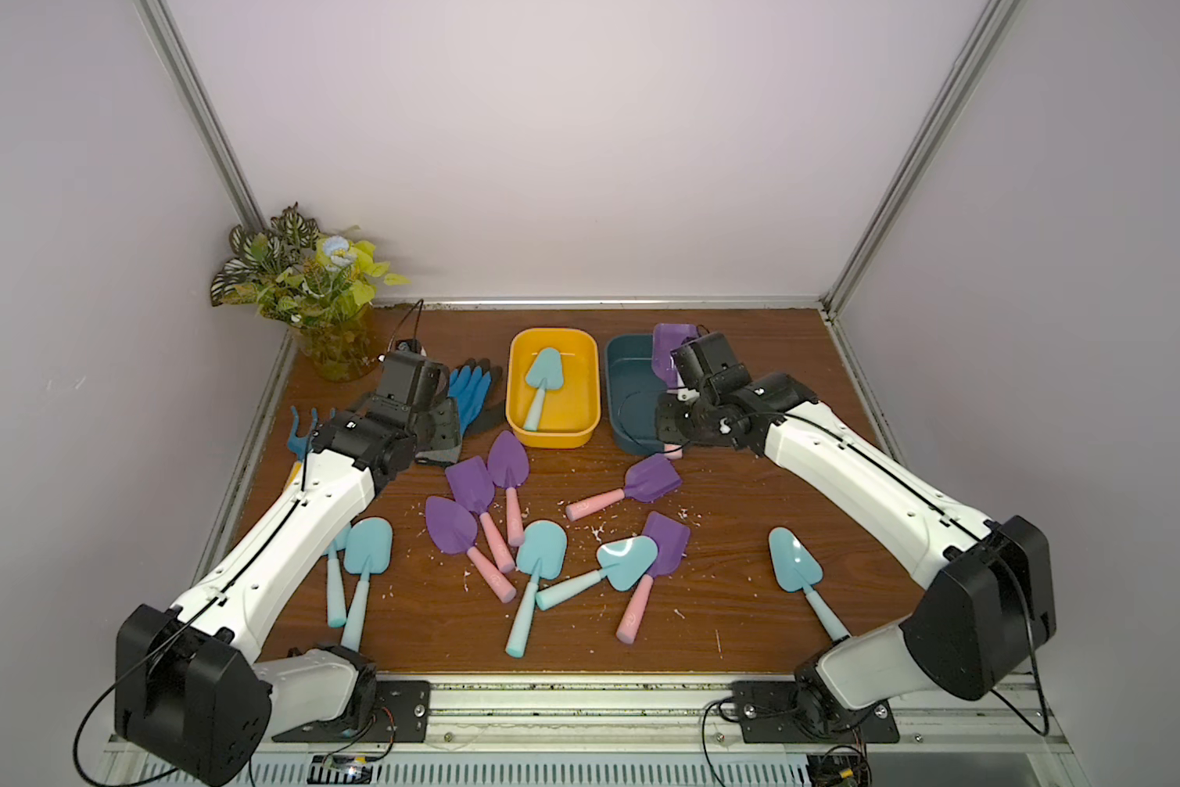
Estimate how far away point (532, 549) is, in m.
0.885
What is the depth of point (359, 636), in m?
0.800
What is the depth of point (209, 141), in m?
0.935
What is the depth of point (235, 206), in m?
1.031
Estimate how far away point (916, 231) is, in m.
1.057
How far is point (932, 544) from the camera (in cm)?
43.9
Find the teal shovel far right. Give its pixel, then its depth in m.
(796, 569), 0.857 m
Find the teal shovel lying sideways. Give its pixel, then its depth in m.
(622, 562), 0.875 m
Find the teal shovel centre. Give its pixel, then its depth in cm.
(541, 549), 88.4 cm
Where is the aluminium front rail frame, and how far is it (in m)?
(515, 753), 0.729 m
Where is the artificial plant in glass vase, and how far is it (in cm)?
(318, 281), 99.6 cm
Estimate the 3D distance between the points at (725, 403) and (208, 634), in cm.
50.2
